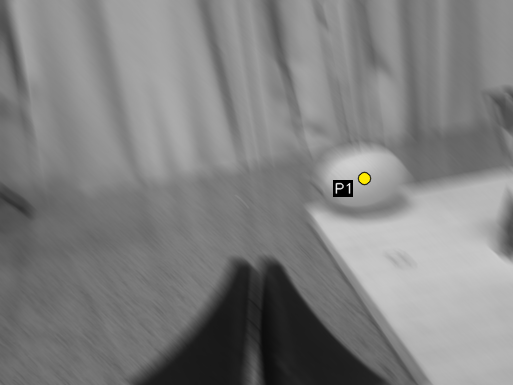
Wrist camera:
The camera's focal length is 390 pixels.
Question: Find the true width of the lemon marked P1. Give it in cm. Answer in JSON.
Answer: {"value_cm": 9.0}

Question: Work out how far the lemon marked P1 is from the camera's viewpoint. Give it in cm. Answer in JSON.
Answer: {"value_cm": 37.3}

